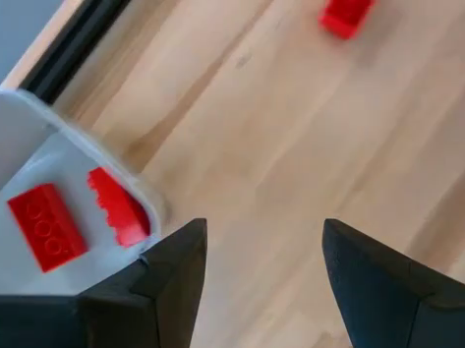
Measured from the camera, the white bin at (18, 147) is 0.246 meters away.
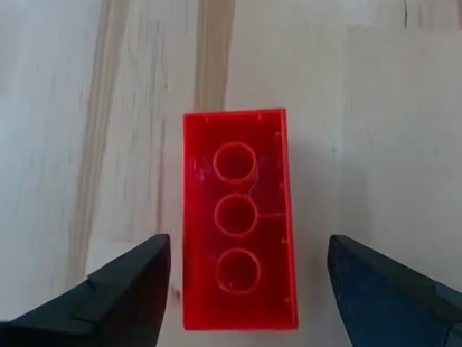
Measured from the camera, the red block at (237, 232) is 0.106 meters away.
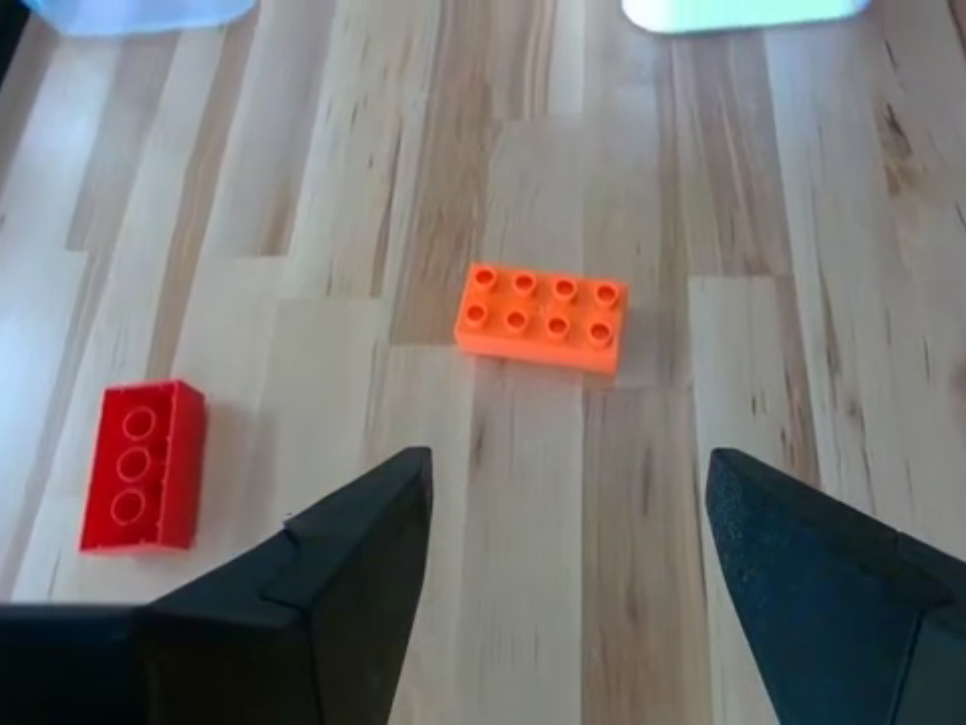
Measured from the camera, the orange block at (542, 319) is 0.253 meters away.
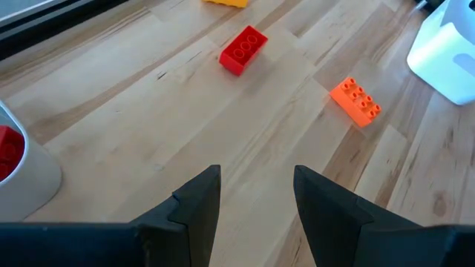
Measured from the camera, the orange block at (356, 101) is 0.315 meters away.
